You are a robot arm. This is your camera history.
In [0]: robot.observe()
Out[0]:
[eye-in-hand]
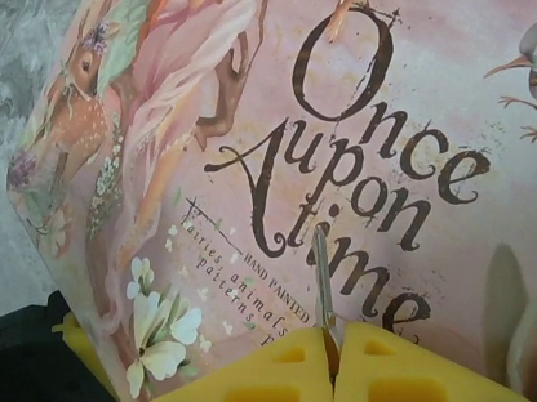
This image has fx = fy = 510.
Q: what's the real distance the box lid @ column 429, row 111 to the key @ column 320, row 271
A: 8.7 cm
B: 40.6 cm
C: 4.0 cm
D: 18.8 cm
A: C
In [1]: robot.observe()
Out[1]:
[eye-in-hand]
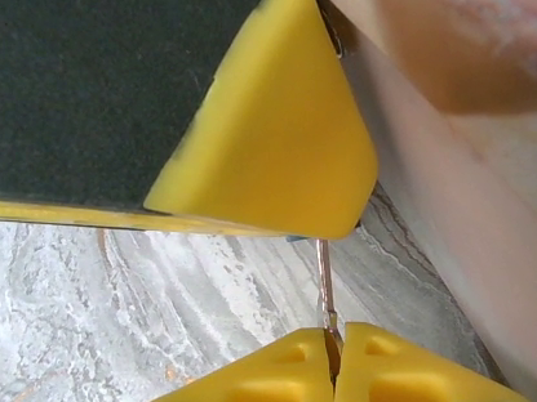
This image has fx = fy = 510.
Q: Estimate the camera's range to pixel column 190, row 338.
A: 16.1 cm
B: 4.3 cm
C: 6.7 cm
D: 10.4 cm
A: A
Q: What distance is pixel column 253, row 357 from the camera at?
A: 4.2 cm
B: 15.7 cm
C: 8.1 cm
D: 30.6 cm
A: C
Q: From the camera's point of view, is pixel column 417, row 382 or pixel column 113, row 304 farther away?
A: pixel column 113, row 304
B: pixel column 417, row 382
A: A
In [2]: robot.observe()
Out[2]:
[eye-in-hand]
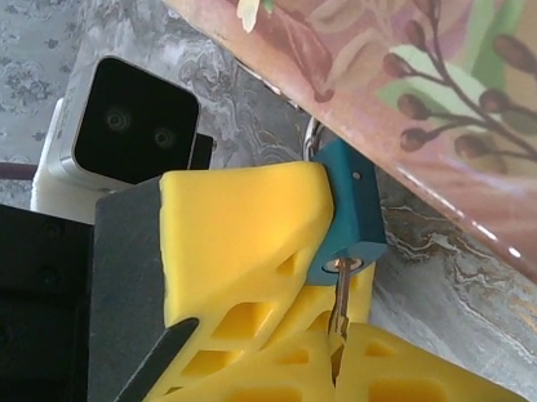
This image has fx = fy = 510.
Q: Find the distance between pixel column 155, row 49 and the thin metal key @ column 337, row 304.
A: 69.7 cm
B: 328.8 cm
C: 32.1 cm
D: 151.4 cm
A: C
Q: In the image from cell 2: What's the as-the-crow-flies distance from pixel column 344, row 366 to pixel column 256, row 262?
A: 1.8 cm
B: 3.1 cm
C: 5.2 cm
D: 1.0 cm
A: B
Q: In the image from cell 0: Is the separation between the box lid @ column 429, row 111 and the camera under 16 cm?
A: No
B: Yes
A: B
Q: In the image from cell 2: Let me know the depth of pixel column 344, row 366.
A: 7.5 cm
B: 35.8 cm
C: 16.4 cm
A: A
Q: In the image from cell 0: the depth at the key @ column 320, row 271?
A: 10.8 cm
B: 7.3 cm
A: A
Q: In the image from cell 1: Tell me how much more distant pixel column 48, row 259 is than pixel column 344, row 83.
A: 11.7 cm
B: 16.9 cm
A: A
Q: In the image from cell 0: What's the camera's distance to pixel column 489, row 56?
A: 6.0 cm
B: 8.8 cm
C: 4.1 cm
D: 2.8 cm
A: B
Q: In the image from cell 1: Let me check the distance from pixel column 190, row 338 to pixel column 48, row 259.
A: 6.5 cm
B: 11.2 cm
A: A
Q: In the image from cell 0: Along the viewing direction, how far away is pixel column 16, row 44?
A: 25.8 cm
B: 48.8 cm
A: B
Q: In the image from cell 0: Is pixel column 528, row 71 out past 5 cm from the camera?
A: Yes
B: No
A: A
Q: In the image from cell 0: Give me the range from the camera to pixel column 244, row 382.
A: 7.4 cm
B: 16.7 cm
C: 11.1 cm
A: A
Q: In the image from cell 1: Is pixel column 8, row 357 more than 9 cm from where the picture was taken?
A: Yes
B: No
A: A
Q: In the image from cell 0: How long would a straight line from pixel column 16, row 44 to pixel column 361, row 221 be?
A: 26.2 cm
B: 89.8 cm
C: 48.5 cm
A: C
